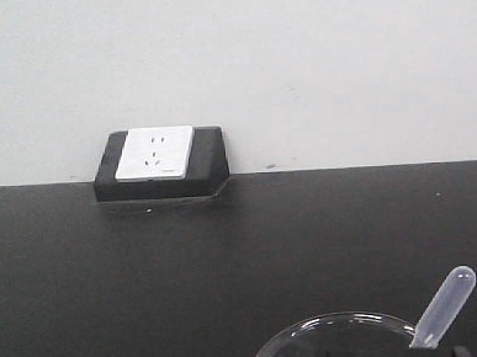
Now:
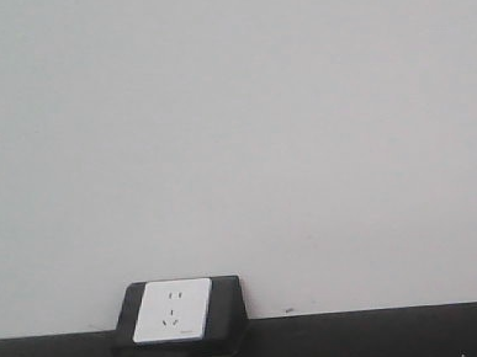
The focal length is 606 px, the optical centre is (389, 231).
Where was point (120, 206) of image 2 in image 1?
[102, 48]
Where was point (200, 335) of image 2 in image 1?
[181, 174]
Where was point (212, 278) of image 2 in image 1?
[194, 128]
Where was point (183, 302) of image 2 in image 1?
[165, 145]
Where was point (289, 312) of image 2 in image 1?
[270, 168]
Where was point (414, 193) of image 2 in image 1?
[396, 45]
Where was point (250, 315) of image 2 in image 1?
[232, 169]
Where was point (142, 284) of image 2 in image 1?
[124, 132]
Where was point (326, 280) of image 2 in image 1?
[307, 135]
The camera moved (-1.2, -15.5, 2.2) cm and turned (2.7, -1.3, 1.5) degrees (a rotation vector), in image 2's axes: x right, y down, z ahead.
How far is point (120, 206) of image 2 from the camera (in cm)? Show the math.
Match in image 1: (102, 48)
Lens distortion: small
Corrected for the turn = (102, 48) rotated by (-2.7, 1.3, -1.5) degrees = (118, 88)
Parallax in y = 88 - 206 = -118 px
Pixels from centre = 88 - 231 = -143 px
Depth = (focal length * move down - pixels from centre * move ahead) / parallax = (606 * (-15.5) - (-143) * 2.2) / (-118) = (-9393 - (-314.6)) / (-118) = -9078.4 / (-118) = 76.9 cm
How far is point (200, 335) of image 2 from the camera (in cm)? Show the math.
Match in image 1: (181, 174)
Lens distortion: small
Corrected for the turn = (181, 174) rotated by (-2.7, 1.3, -1.5) degrees = (196, 208)
Parallax in y = 208 - 335 = -127 px
Pixels from centre = 208 - 231 = -23 px
Depth = (focal length * move down - pixels from centre * move ahead) / parallax = (606 * (-15.5) - (-23) * 2.2) / (-127) = (-9393 - (-50.6)) / (-127) = -9342.4 / (-127) = 73.6 cm
